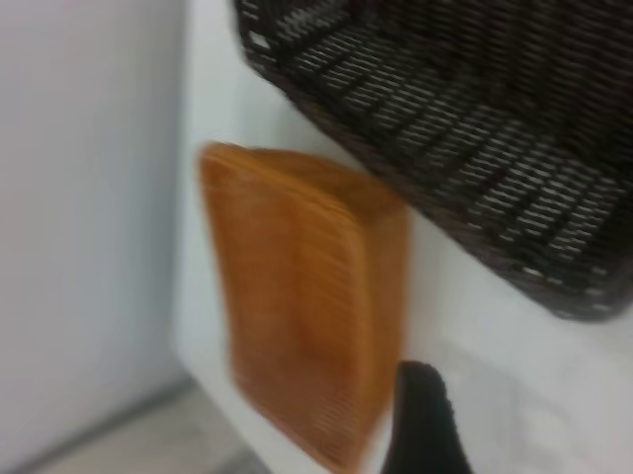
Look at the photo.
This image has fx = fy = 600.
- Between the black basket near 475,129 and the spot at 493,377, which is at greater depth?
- the spot at 493,377
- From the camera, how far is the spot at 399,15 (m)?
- 0.369 m
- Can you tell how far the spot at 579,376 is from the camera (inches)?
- 15.3 in
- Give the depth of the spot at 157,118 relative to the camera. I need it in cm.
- 69.3 cm
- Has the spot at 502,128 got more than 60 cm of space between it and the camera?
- no
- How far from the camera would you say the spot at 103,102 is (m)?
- 0.626 m
